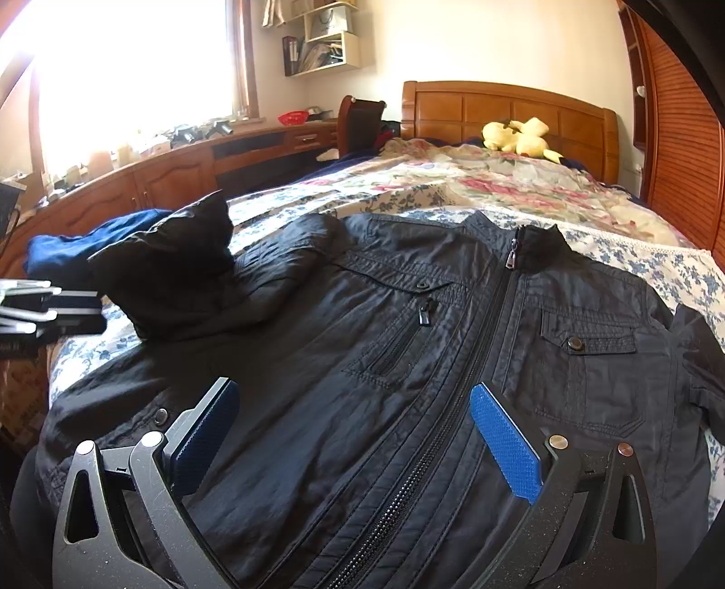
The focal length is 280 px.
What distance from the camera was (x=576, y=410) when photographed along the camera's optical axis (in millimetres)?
138

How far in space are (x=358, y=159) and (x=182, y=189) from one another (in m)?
0.79

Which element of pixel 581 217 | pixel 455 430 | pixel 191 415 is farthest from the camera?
pixel 581 217

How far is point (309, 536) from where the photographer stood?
0.09 meters

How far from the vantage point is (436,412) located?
161 mm

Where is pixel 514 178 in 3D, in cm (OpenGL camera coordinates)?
(68.1, 51.9, -96.4)

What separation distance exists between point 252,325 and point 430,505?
207mm

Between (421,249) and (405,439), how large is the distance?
0.26 meters

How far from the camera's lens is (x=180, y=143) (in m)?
0.97

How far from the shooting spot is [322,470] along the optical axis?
123 mm

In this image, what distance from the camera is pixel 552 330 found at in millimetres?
214

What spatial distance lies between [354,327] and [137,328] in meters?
0.21

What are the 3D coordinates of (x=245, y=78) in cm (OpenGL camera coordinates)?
(-72.5, 148.8, -132.3)

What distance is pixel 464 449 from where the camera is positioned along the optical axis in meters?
0.13

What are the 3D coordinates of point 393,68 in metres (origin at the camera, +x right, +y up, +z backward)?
(0.276, 1.615, -1.431)

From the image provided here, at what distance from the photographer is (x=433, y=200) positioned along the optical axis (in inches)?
22.17

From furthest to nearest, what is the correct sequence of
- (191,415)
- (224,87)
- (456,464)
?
(224,87) → (456,464) → (191,415)

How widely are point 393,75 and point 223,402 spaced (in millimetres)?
2136

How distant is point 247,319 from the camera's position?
24.6 centimetres

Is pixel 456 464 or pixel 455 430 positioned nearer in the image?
pixel 456 464

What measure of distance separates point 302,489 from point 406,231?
0.34 meters

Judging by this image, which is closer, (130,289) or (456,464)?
(456,464)

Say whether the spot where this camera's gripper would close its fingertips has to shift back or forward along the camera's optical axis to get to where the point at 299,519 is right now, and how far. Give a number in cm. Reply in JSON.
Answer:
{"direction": "back", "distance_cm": 3.2}

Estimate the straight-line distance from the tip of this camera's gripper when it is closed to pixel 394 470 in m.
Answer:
0.06

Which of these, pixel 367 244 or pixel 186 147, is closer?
pixel 367 244

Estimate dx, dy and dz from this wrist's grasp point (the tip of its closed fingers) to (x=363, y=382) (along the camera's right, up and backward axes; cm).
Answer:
(0.6, -2.1, -5.9)

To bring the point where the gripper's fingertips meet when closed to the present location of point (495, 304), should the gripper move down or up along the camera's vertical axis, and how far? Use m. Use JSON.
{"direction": "up", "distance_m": 0.032}
